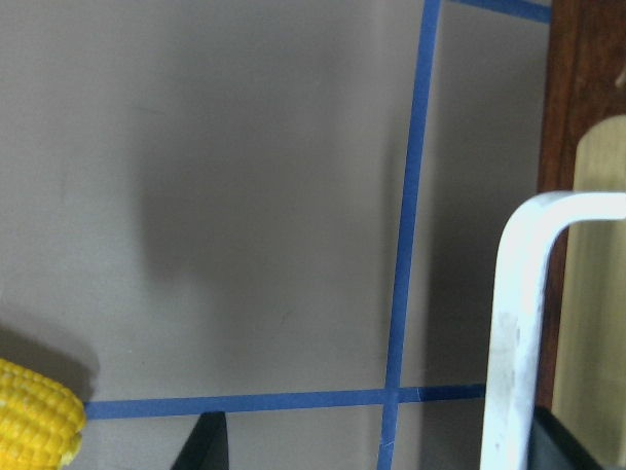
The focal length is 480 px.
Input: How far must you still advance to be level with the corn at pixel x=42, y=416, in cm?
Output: 4.1 centimetres more.
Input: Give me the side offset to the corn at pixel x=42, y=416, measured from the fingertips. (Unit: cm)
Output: Around 13.7 centimetres to the left.
